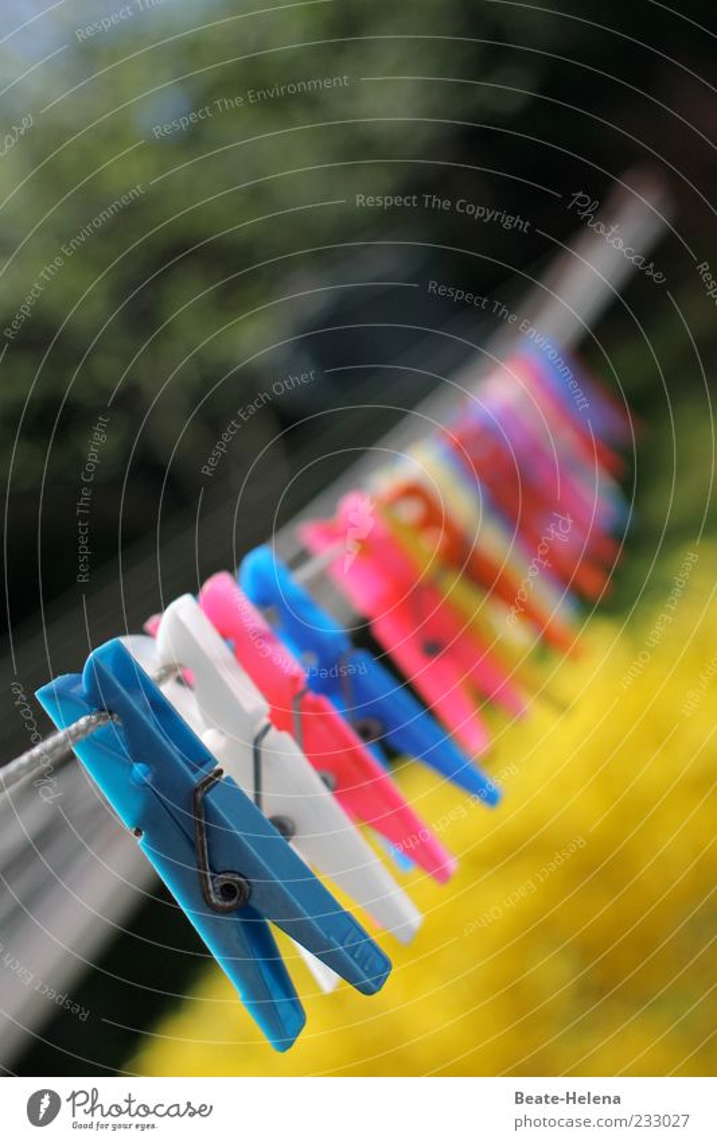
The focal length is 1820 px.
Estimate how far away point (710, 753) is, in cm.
42.2
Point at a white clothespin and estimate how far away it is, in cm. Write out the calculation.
Position in the image: (275, 768)
Edge pixels: (162, 617), (406, 940)
Span in pixels = sqrt((406 - 162)^2 + (940 - 617)^2) = 405 px
Physical span: about 7.3 cm
Distance = focal length * physical span / span in pixels = 1820 * 7.3 / 405 = 32.8 cm
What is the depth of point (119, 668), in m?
0.293
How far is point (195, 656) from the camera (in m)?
0.323
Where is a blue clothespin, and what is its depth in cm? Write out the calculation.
Position in the image: (211, 842)
Edge pixels: (82, 676), (361, 991)
Span in pixels = sqrt((361 - 82)^2 + (991 - 676)^2) = 421 px
Physical span: about 6.9 cm
Distance = focal length * physical span / span in pixels = 1820 * 6.9 / 421 = 29.8 cm
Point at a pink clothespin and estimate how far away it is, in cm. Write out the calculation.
Position in the image: (320, 729)
Edge pixels: (207, 580), (441, 879)
Span in pixels = sqrt((441 - 207)^2 + (879 - 580)^2) = 380 px
Physical span: about 7.3 cm
Distance = focal length * physical span / span in pixels = 1820 * 7.3 / 380 = 35.0 cm
